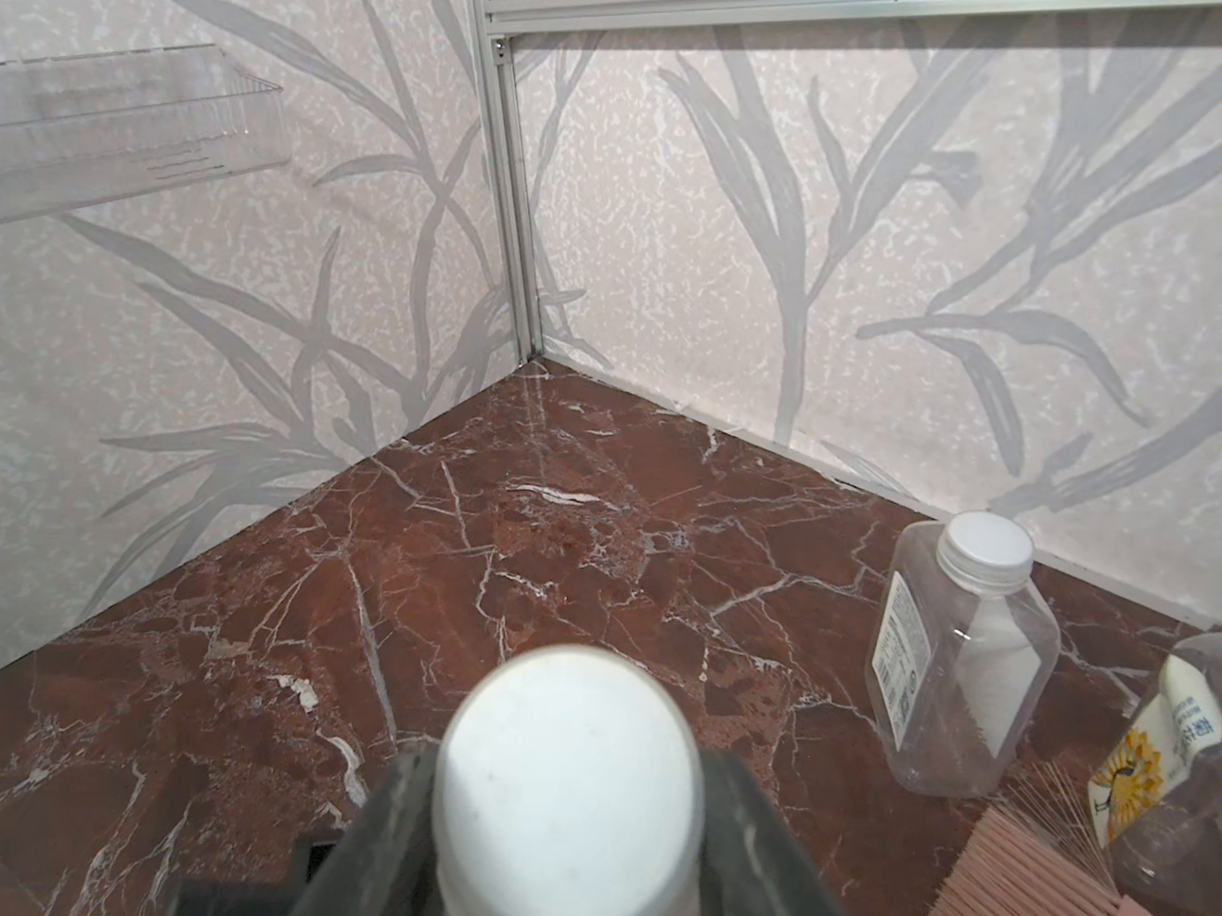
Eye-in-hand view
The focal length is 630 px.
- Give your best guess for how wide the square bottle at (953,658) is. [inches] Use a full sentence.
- The square bottle at (953,658) is approximately 3.8 in in width.
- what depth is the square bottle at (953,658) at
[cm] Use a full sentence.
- Looking through the camera, the square bottle at (953,658) is about 32.3 cm away.
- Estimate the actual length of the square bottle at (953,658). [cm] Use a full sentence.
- Measured along its longest side, the square bottle at (953,658) is about 16.8 cm.
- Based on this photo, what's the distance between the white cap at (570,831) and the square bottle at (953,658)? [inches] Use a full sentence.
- A straight line from the white cap at (570,831) to the square bottle at (953,658) would be 12.8 in long.
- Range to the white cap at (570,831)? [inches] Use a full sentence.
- The white cap at (570,831) sits 3.0 in from the camera.
